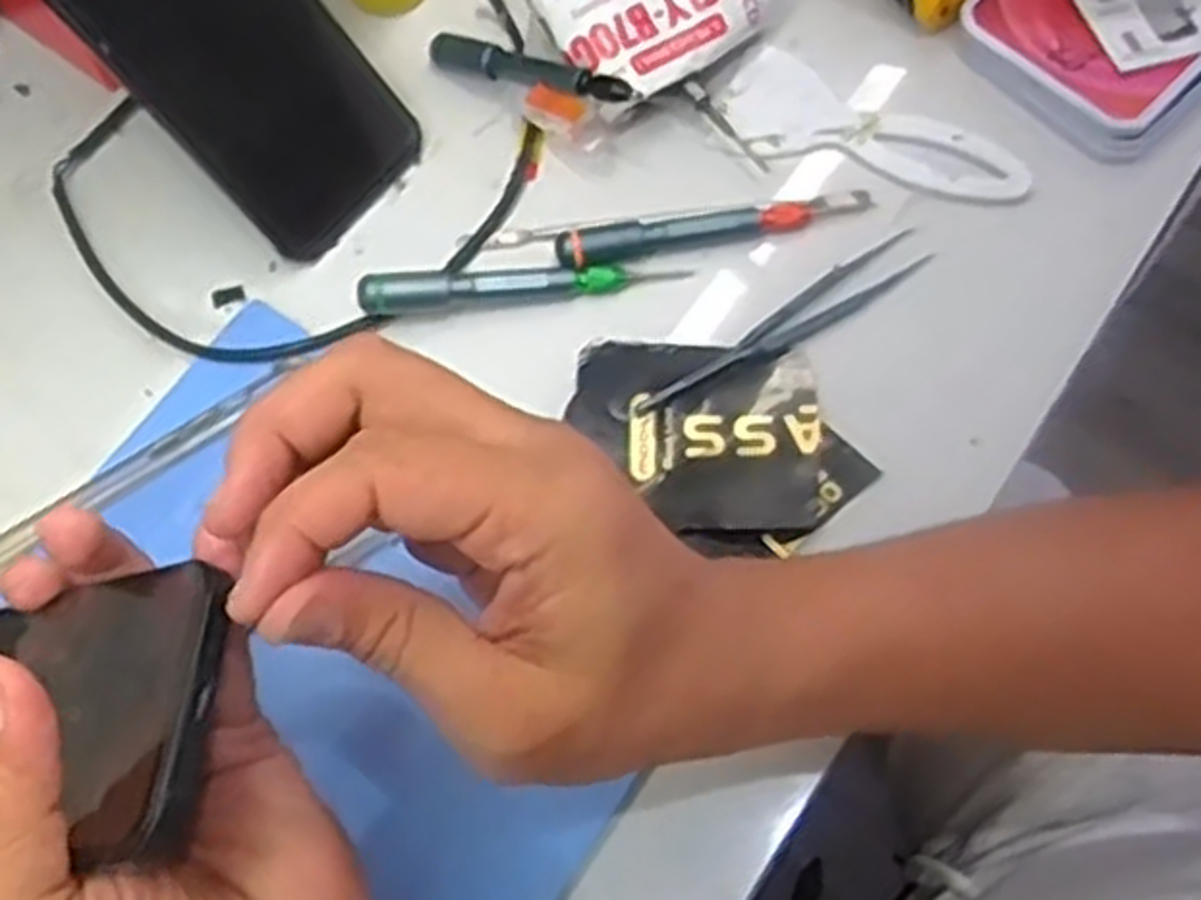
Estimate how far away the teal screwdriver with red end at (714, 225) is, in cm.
48.1
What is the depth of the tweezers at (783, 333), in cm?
46.6
